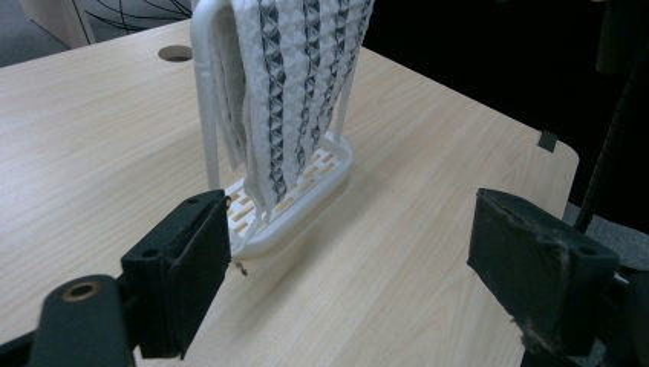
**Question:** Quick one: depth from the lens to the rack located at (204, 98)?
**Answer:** Approximately 6.2 in.

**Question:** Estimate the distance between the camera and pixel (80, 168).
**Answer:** 11.8 in, roughly.

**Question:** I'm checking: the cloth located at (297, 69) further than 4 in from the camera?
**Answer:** yes

